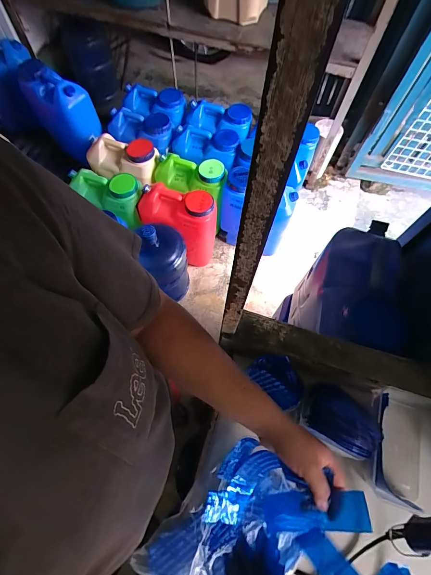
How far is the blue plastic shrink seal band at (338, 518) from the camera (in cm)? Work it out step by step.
Opposite edges: (262, 511), (368, 511)
Physical size ≈ 12.5 cm
Size in the image = 368 − 262 = 106 px
Focal length ≈ 300 px
Depth = focal length × physical size / size in the image = 300 × 12.5 / 106 = 35.4 cm
